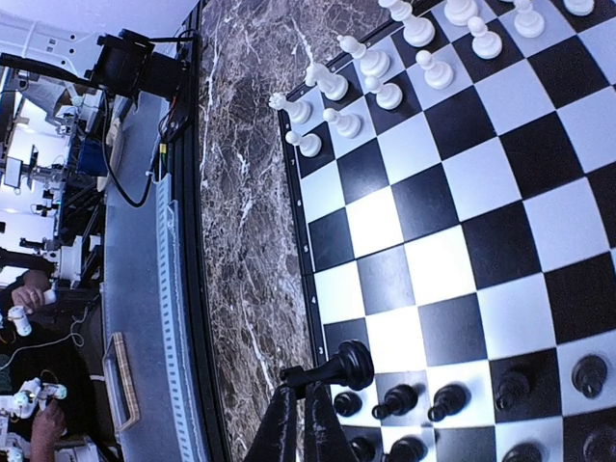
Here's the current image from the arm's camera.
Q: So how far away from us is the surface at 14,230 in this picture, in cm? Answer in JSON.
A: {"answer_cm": 230.3}
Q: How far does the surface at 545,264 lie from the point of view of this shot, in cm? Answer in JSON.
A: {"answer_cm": 11.3}
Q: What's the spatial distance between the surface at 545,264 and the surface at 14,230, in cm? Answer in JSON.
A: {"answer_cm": 364.3}
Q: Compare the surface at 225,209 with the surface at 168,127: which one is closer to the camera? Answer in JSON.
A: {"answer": "surface at 225,209"}
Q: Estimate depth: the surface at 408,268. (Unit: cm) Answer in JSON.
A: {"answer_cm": 15.9}
